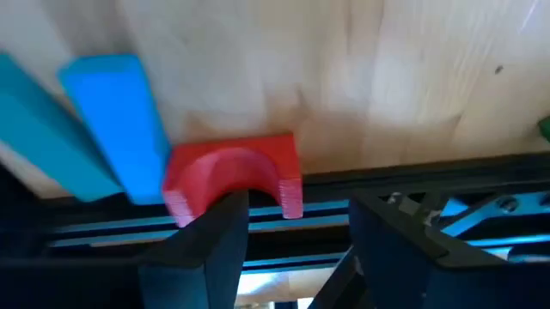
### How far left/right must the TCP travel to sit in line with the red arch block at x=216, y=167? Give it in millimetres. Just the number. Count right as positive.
-38

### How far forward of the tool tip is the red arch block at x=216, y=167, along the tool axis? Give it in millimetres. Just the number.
26

